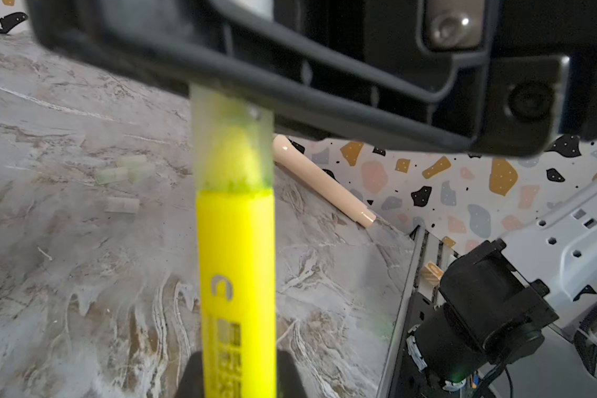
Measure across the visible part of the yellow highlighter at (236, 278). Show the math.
Actual size ≈ 1.3 cm
Edges: (200, 280), (274, 276)
Size in pixels = √((274 − 200)² + (280 − 276)²) = 74 px
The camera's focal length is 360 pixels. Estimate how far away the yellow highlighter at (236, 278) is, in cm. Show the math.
Distance = focal length × actual size ÷ size in pixels = 360 × 1.3 ÷ 74 = 6.3 cm
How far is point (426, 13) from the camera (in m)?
0.08
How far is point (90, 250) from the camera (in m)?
0.34
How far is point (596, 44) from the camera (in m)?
0.07
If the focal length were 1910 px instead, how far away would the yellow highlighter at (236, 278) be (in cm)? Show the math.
Distance = focal length × actual size ÷ size in pixels = 1910 × 1.3 ÷ 74 = 33.6 cm
